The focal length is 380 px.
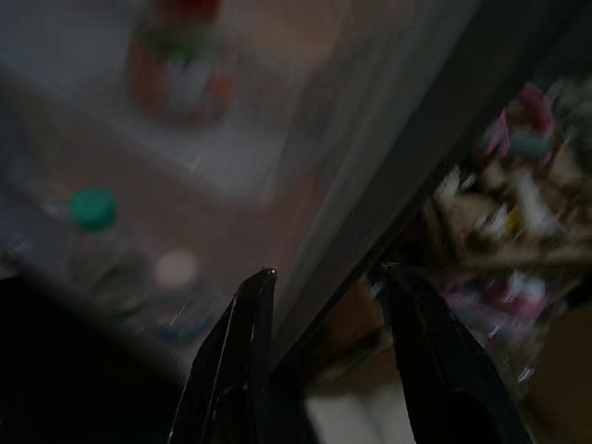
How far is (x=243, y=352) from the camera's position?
75mm

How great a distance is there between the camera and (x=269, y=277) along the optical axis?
4.11 inches

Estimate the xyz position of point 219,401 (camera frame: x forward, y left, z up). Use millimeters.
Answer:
(66, 14, -33)

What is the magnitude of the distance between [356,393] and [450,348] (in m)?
0.912

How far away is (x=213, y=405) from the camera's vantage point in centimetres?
6.6

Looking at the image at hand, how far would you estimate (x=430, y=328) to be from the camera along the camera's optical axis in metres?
0.080

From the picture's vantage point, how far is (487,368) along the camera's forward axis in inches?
2.81

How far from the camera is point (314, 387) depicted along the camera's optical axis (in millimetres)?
848

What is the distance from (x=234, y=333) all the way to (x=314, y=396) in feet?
2.852

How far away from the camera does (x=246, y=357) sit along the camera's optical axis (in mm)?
74

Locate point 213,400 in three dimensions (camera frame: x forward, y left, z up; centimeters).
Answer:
(6.7, 1.5, -3.2)

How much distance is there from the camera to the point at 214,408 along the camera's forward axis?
0.216 ft

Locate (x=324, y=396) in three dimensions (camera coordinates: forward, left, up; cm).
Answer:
(86.3, -6.3, -41.0)

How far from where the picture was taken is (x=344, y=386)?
0.851 meters

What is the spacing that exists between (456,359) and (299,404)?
0.841 meters
